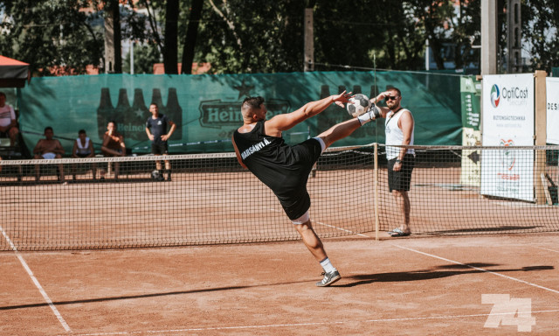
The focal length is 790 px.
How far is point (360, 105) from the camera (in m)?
7.930
